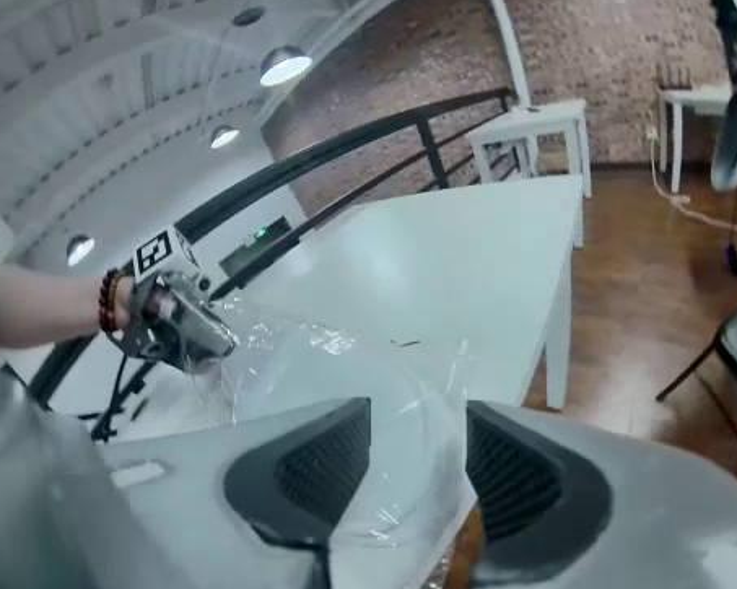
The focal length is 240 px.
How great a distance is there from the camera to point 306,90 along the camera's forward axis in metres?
3.375

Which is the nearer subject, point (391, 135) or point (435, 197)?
point (435, 197)

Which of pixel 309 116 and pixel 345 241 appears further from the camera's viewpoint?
pixel 309 116

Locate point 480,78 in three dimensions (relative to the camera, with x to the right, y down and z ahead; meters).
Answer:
(1.047, -2.212, 1.794)

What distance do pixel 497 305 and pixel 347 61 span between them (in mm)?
3993

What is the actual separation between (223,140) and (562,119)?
467.0 centimetres

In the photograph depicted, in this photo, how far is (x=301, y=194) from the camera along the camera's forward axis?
5656 millimetres

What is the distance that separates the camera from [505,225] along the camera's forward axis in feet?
0.873

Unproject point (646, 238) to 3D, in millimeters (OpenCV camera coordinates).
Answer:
(1557, -300, 827)

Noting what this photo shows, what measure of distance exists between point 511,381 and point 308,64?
9.639ft

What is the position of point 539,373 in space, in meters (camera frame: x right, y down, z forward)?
(0.641, 0.320, 0.783)

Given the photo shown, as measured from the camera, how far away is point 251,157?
16.118 feet

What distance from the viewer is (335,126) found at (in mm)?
3538

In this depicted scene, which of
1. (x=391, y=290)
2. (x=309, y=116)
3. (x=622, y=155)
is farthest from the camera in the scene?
(x=309, y=116)

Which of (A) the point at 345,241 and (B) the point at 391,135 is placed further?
(B) the point at 391,135

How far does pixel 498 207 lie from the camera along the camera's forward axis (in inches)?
12.10

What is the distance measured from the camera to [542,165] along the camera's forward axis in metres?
1.738

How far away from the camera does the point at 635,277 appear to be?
2.471ft

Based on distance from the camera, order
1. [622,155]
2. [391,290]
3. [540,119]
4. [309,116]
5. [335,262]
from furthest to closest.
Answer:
[309,116] → [622,155] → [540,119] → [335,262] → [391,290]

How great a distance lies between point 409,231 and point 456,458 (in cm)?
33.4

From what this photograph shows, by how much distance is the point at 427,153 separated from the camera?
1.198 metres

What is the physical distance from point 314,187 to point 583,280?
526.6 centimetres

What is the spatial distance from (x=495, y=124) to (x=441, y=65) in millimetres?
1730
